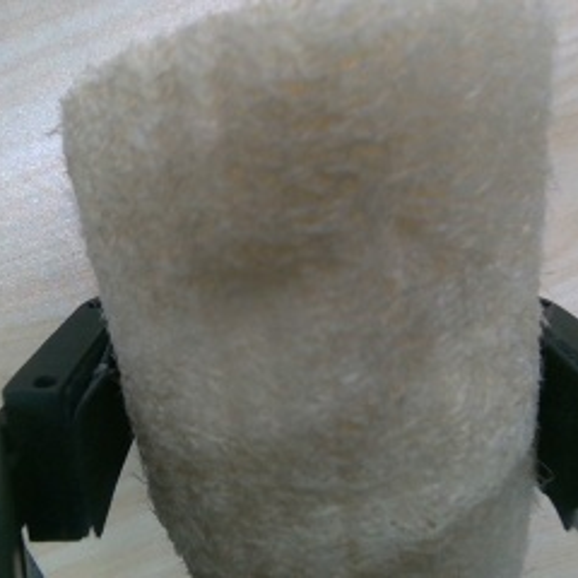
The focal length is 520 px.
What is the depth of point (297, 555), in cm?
6.5
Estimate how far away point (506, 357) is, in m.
0.06
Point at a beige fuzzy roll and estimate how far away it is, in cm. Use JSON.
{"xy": [319, 299], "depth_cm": 5.5}
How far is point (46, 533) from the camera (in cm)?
7.2
